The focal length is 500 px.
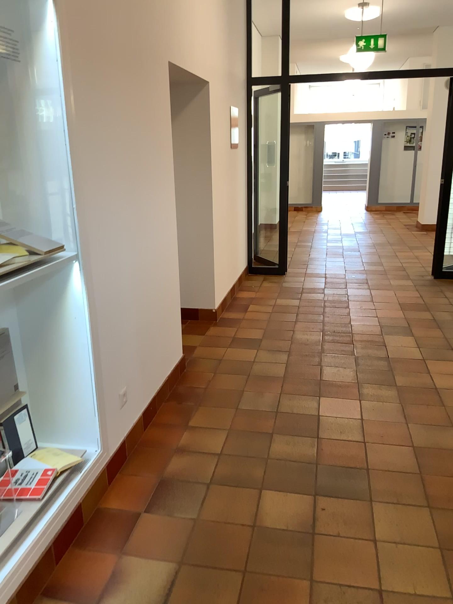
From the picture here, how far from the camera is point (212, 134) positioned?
14.6 ft

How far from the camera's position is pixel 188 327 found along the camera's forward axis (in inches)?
179

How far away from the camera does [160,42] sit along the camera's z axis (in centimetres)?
301

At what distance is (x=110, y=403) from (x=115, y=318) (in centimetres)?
43

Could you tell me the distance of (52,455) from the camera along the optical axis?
2264mm

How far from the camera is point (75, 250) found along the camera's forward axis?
2164 millimetres

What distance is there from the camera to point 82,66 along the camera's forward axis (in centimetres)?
207

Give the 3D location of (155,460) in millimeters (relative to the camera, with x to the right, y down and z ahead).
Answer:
(-365, 862, 2633)

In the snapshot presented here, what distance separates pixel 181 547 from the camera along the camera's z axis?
206 centimetres

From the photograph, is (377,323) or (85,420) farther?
(377,323)

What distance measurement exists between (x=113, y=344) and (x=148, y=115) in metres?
1.31

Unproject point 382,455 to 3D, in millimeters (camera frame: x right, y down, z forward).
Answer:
(820, 838, 2633)

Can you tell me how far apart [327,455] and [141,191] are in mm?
1753

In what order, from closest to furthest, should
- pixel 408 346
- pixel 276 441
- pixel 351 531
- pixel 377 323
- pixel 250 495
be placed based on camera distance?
pixel 351 531 < pixel 250 495 < pixel 276 441 < pixel 408 346 < pixel 377 323

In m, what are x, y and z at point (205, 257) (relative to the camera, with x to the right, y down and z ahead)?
(-0.19, -0.35, 4.64)

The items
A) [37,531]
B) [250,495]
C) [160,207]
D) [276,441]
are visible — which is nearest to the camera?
[37,531]

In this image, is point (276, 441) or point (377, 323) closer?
point (276, 441)

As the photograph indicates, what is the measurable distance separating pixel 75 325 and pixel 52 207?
530mm

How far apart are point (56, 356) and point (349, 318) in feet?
10.1

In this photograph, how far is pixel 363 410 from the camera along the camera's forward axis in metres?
3.09

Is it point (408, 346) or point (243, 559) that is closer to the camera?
point (243, 559)

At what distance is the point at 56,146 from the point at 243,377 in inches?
82.6

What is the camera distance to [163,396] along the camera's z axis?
10.9ft
